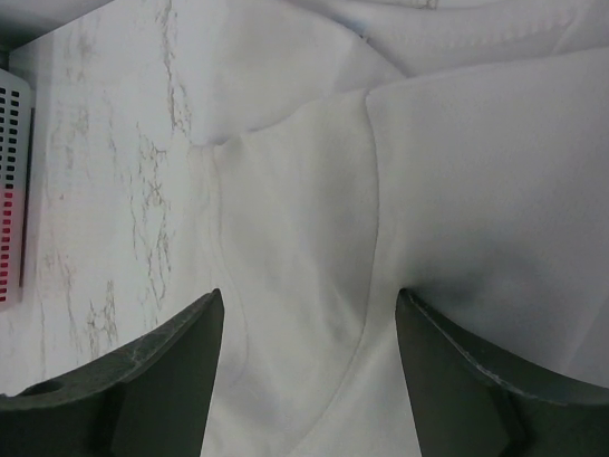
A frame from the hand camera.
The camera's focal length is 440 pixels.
Operator: In this picture, how far from the camera is the spot at pixel (281, 108)? A rough figure will do. Say it as you would aloud.
Robot: Eight inches
Operator: Say whether the spot at pixel (162, 356) is located less than 2 inches from the camera that shot this.
Robot: No
Operator: Please tell me whether the spot at pixel (125, 277) or the spot at pixel (360, 94) is farther from the camera.
Robot: The spot at pixel (125, 277)
Operator: From the spot at pixel (119, 445), how far is the spot at pixel (360, 94)? A rough figure will do. Say it as you would aloud.
Robot: Five inches
Operator: The spot at pixel (119, 445) and the spot at pixel (553, 208): which of them is farther from the lens?
Robot: The spot at pixel (553, 208)
Operator: Find the depth of the spot at pixel (312, 355). A rough figure will do. Say it as you would aloud.
Robot: Seven inches
